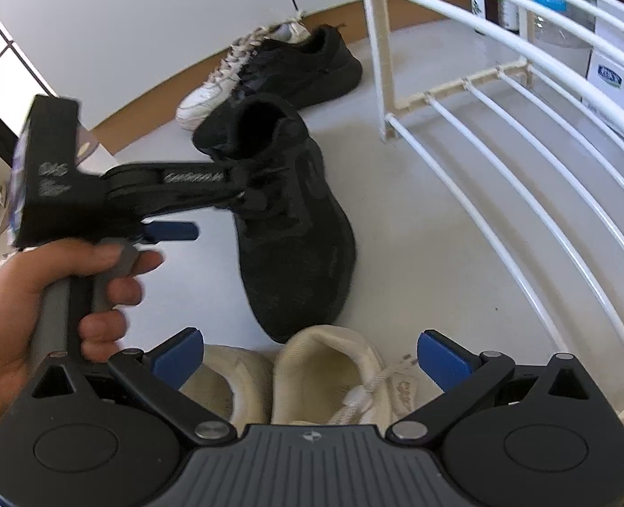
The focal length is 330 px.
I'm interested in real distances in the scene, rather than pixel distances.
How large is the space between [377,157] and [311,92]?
15.3 centimetres

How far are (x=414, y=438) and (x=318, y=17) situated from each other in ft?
2.162

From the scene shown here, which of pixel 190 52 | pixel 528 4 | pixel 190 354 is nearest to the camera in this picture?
pixel 190 354

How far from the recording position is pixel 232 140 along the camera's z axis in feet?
1.192

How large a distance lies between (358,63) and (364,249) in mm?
332

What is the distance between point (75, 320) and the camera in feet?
0.504

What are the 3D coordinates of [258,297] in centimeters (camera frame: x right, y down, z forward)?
(-4.6, 3.8, 28.8)

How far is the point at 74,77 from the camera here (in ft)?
1.488

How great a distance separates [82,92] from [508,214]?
733 millimetres

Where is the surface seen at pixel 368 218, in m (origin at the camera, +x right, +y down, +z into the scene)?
(0.059, -0.038, 0.353)

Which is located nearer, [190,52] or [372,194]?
[372,194]

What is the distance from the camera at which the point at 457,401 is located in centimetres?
6.3

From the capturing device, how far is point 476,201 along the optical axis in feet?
1.058

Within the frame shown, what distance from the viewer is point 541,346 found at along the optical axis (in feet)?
0.764

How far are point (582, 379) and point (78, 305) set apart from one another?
0.225 metres

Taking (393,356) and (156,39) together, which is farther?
(156,39)

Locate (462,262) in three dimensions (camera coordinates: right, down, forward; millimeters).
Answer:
(142, 9, 296)

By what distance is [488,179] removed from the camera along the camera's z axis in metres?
0.331

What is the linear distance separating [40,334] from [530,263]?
1.259ft

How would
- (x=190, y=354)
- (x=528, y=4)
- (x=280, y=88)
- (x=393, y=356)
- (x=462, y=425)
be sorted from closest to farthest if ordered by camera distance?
1. (x=462, y=425)
2. (x=190, y=354)
3. (x=528, y=4)
4. (x=393, y=356)
5. (x=280, y=88)

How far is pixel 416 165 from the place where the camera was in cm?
37.0

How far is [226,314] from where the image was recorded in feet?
1.135

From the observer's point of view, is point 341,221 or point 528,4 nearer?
point 528,4
